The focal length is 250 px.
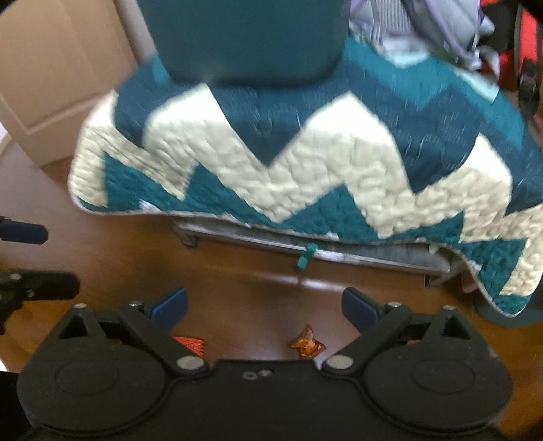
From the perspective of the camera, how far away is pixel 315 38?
0.534 feet

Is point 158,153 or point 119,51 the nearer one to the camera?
point 158,153

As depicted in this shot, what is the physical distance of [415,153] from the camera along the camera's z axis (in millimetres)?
180

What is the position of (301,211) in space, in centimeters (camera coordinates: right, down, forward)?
(3.7, -2.2, 28.8)

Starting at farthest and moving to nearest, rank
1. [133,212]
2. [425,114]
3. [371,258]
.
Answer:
[371,258], [133,212], [425,114]

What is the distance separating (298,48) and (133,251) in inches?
23.53

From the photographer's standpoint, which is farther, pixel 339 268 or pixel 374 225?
pixel 339 268

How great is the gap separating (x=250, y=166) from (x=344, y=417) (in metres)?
0.227

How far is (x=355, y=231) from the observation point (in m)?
0.297

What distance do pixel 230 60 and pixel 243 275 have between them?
17.08 inches

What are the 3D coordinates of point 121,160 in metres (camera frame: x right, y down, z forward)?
(-0.190, -0.090, 0.277)

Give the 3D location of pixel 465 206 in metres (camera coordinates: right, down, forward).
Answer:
(0.209, -0.025, 0.208)

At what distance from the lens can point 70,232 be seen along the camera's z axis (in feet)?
2.075

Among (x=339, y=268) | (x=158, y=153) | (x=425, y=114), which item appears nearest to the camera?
(x=425, y=114)

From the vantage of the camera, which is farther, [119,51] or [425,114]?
[119,51]

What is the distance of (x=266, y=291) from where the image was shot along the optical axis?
0.523 meters

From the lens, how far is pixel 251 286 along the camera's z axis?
530 mm

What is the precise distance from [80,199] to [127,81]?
196 millimetres

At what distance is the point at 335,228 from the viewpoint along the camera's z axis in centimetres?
30.5

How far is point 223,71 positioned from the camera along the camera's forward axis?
20.5cm

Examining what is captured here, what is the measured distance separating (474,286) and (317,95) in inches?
21.68

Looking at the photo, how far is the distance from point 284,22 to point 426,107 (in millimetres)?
159

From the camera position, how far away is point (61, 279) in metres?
0.116
